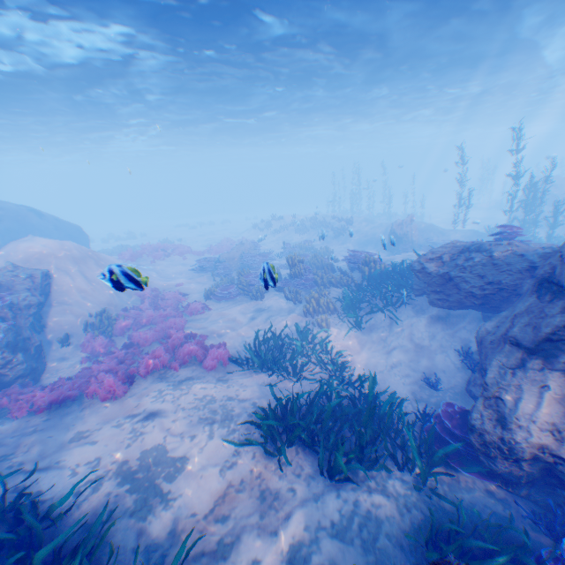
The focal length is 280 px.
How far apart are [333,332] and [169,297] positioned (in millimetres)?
9547

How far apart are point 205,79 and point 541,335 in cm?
2227

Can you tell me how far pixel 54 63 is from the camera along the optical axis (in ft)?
49.7

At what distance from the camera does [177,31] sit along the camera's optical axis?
13023 millimetres

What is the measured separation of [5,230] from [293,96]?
23954mm

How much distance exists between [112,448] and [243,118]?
32.4 m

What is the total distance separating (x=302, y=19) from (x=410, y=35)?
6.47 metres

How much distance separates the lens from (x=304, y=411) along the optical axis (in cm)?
684

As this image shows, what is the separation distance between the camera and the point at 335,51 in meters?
16.3

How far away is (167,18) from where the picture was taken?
1204 centimetres

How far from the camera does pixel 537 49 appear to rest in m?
18.2

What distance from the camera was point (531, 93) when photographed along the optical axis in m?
28.8

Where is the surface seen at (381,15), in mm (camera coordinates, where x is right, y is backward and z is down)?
(4562, -12977, -12267)

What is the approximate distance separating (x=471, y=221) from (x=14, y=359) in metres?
40.9

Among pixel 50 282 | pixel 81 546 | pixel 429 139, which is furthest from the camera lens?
pixel 429 139

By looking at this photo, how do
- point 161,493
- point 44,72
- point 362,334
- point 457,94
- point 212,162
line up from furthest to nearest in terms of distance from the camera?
point 212,162 > point 457,94 > point 44,72 > point 362,334 > point 161,493

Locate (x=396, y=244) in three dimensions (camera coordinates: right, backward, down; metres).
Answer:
(8.76, -21.64, -2.87)

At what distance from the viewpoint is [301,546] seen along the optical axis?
4.44 metres

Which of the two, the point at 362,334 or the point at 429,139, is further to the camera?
the point at 429,139

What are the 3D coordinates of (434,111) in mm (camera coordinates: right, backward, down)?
(18396, -34125, -20635)

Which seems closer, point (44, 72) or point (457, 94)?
point (44, 72)

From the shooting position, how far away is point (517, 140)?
17.7 m

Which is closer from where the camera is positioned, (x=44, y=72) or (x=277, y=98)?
(x=44, y=72)
